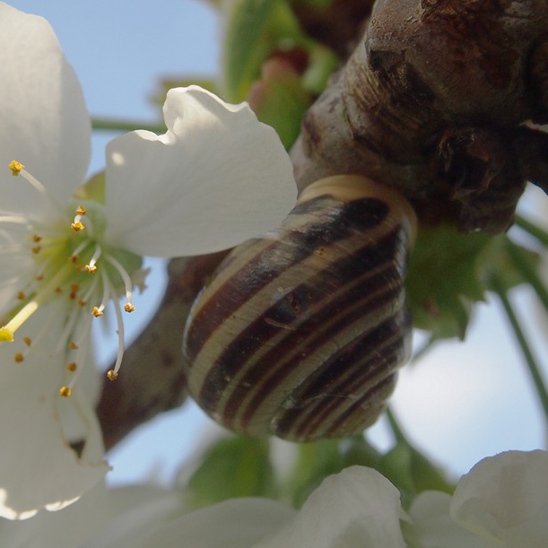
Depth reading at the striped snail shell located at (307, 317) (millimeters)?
about 87 mm
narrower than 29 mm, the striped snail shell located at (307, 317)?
yes
